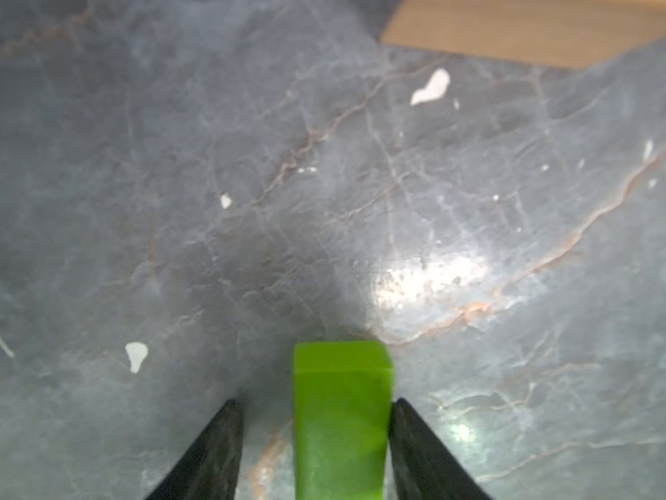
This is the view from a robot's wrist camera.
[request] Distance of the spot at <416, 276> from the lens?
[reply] 92 mm
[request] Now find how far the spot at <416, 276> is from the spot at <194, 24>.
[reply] 90 mm
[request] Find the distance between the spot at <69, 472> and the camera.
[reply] 92 mm
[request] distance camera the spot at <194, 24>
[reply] 68 mm
